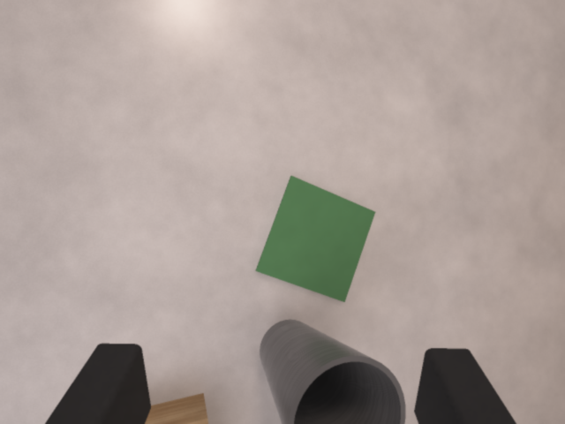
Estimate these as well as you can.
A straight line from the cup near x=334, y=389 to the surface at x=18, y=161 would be twenty-six centimetres long.
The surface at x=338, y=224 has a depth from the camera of thirty-one centimetres.
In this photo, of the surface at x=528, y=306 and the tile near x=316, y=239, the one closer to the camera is the tile near x=316, y=239.
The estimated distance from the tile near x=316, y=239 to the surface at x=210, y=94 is fourteen centimetres.
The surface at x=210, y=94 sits twenty-eight centimetres from the camera.
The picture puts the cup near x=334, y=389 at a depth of twenty-six centimetres.
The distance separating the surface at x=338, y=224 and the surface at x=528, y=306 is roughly twenty-two centimetres.
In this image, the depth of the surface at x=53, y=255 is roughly twenty-five centimetres.
